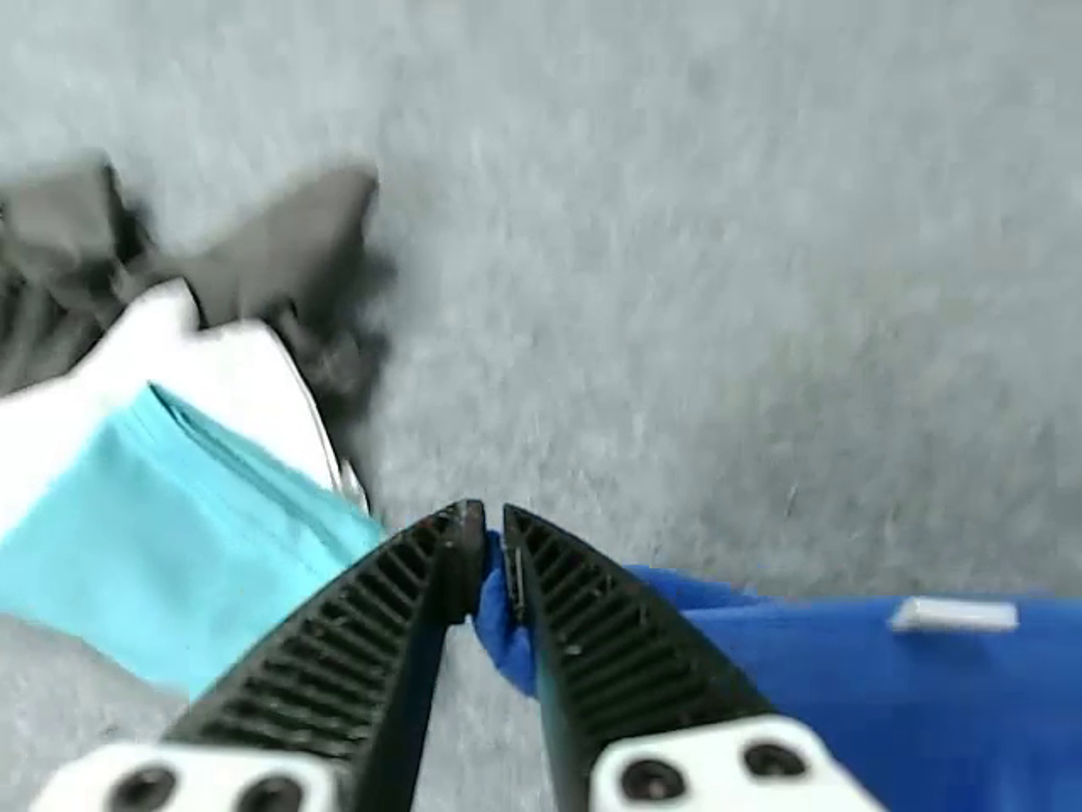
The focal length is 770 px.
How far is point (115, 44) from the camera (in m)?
0.41
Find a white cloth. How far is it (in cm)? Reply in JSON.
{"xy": [234, 371], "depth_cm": 33.1}
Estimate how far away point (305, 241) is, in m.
0.35
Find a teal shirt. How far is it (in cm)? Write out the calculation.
Position in the image: (178, 542)
Endpoints: (116, 661), (251, 442)
Apparent size = √((251 − 116)² + (661 − 442)²) = 257 px
Physical size ≈ 10.0 cm
Distance from the camera = focal length × physical size ÷ apparent size = 770 × 10.0 ÷ 257 = 30.0 cm
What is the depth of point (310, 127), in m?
0.39
